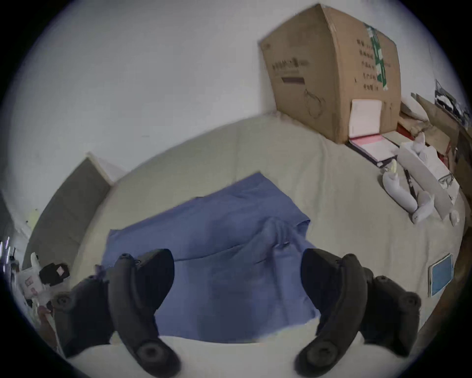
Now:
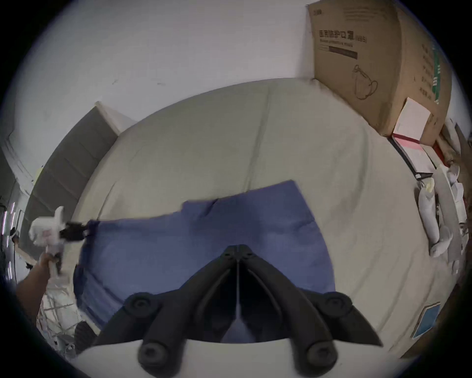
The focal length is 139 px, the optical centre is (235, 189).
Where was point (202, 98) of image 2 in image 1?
[184, 146]
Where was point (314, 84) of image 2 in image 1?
[276, 116]
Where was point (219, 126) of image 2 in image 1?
[202, 170]
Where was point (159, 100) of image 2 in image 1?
[146, 151]
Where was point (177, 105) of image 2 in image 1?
[163, 155]
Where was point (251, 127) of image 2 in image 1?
[228, 167]
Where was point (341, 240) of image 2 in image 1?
[309, 233]
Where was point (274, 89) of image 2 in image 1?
[243, 129]
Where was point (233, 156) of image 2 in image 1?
[217, 192]
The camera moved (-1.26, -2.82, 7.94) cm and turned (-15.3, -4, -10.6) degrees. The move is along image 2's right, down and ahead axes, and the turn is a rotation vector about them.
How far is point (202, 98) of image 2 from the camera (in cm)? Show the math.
Same point in image 1: (184, 146)
Lens distortion: too large to triangulate
Depth by eye ~ 62.6 cm
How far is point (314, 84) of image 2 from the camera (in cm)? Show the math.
Same point in image 1: (276, 116)
Lens distortion: too large to triangulate
Depth by eye ~ 49.3 cm
